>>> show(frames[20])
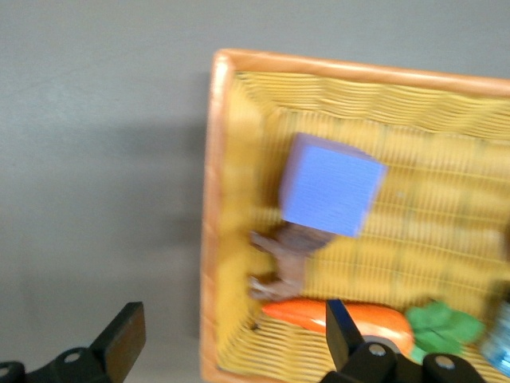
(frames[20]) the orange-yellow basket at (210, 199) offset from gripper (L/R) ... Left: 24 mm
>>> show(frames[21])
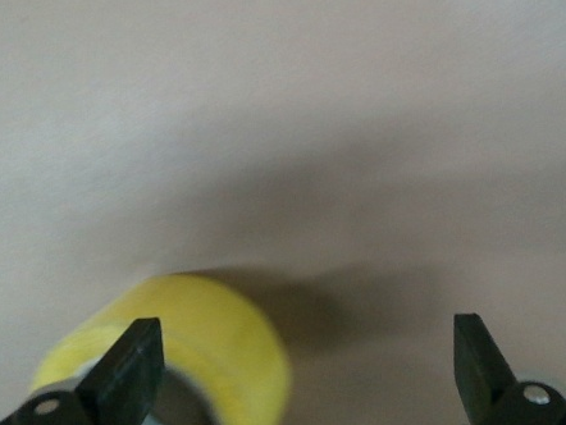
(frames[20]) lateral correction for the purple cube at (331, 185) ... Right: 66 mm
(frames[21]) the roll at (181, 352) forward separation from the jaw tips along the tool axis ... 40 mm
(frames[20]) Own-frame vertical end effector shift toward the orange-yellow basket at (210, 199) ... Up
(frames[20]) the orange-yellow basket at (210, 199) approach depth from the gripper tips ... 82 mm
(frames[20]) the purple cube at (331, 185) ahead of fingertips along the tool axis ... 70 mm
